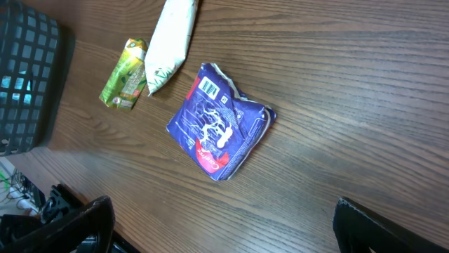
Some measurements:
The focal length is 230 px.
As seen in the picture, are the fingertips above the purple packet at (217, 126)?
No.
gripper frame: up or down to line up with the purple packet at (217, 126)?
You'd move down.
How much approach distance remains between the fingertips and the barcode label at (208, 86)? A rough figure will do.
Approx. 24 cm.
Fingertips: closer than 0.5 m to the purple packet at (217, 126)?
yes
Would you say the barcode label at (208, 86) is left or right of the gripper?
From what I can see, left.
